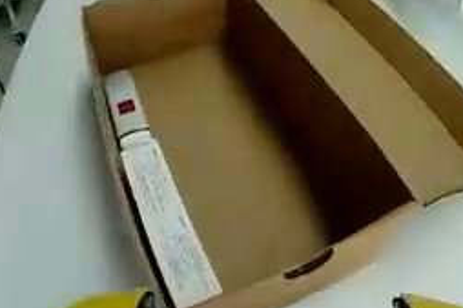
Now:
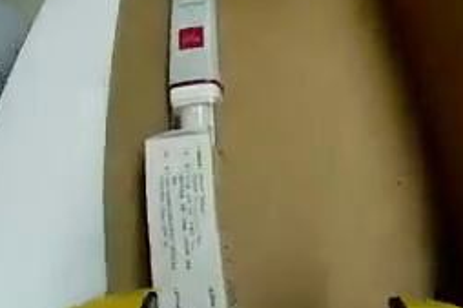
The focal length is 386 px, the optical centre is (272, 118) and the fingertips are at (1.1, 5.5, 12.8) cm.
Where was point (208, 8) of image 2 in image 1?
[133, 90]
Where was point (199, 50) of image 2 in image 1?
[134, 113]
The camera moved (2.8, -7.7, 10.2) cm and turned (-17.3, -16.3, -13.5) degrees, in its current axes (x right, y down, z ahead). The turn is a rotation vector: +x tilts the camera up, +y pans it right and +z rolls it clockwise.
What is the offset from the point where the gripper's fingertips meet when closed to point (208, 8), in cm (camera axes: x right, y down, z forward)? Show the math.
Match in image 1: (133, 90)
Lens distortion: too large to triangulate
Depth by eye: about 22.4 cm
Right of the camera: about -3.9 cm
Down from the camera: about -6.7 cm
From the fingertips = (right, down, depth) - fingertips = (-3.9, -6.7, 22.4) - (1.1, 5.5, 12.8) = (-5.0, -12.2, 9.6) cm
Between the fingers? no
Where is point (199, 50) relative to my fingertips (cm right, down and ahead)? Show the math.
Match in image 1: (134, 113)
Lens distortion: small
Corrected for the turn = (134, 113) rotated by (17.3, 16.3, 13.5) degrees = (263, -24)
Disparity in y = -24 - 50 = -74 px
Pixels from centre = -24 - 118 = -142 px
Depth = (focal length * move down - pixels from centre * move ahead) / disparity = (386 * (-7.7) - (-142) * 10.2) / (-74) = (-2972.2 - (-1448.4)) / (-74) = -1523.8 / (-74) = 20.6 cm
Right of the camera: about -4.0 cm
Down from the camera: about -3.7 cm
From the fingertips = (right, down, depth) - fingertips = (-4.0, -3.7, 20.6) - (1.1, 5.5, 12.8) = (-5.1, -9.2, 7.8) cm
Between the fingers? no
